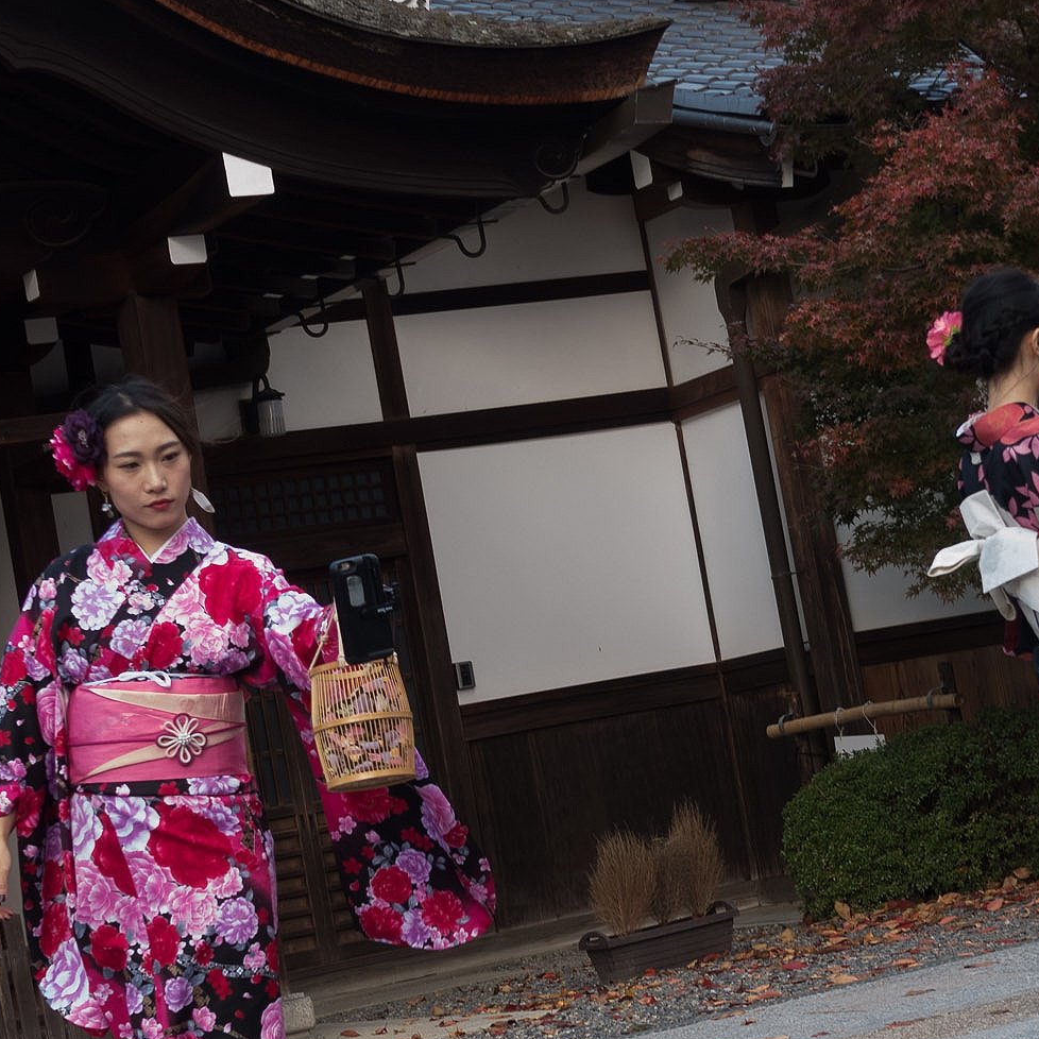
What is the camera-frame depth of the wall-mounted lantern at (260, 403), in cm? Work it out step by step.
Opposite edges: (263, 375), (263, 437)
Actual size across the line of sight ≈ 30.8 cm
Size in the image = 437 - 375 = 62 px
Focal length ≈ 1960 px
Depth = focal length × actual size / size in the image = 1960 × 30.8 / 62 = 973.7 cm
